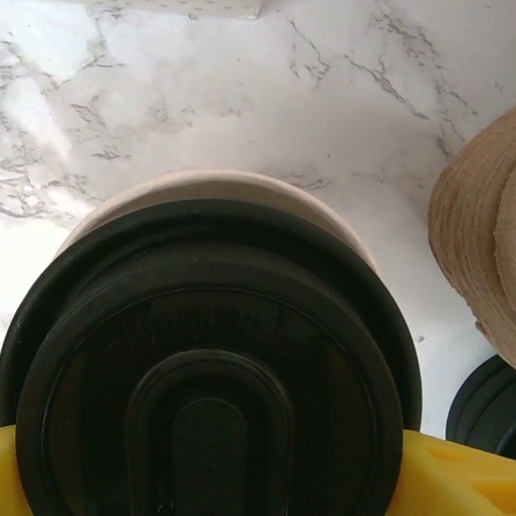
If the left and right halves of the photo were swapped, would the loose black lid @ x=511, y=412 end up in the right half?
No.
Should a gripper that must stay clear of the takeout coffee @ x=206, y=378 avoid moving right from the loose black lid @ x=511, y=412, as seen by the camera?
No.
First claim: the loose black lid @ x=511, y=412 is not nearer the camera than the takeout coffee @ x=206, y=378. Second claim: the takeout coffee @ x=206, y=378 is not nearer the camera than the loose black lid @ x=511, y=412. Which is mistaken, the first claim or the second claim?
The second claim.
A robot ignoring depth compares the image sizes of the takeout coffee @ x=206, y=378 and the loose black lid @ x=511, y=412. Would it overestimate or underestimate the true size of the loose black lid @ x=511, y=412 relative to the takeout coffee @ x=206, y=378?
Underestimate.
